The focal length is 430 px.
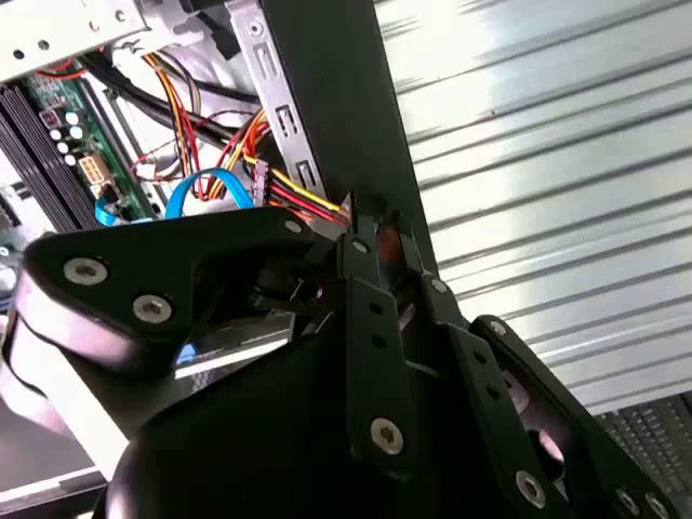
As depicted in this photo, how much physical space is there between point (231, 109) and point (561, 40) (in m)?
0.20

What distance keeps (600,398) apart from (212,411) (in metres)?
0.42

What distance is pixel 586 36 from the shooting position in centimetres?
24.6

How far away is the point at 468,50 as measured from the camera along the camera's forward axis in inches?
9.74

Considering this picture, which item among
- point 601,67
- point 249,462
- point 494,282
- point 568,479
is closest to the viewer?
point 249,462

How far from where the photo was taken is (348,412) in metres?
0.07

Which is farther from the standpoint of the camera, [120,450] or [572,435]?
[572,435]

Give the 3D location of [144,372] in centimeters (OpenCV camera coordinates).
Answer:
(-3.3, 1.9, 6.9)

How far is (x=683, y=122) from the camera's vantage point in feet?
0.89

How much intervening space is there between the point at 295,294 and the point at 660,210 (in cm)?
30.2

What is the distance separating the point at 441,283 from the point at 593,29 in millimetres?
215

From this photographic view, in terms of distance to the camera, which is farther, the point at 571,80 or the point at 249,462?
the point at 571,80

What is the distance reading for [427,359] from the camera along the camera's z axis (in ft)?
0.33

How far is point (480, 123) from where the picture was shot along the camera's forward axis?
267 millimetres

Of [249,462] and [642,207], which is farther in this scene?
[642,207]

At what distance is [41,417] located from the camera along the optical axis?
0.258 ft

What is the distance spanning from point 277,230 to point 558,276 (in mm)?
279

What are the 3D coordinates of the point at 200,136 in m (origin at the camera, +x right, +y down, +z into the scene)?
(-0.086, -0.073, 0.256)

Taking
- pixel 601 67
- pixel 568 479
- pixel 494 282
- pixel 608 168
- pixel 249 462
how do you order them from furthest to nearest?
pixel 494 282 → pixel 608 168 → pixel 601 67 → pixel 568 479 → pixel 249 462

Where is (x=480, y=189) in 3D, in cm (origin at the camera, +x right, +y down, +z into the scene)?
(9.2, -4.6, 28.7)

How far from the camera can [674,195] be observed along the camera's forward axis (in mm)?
293

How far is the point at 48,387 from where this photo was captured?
70 millimetres

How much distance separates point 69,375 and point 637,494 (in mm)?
104
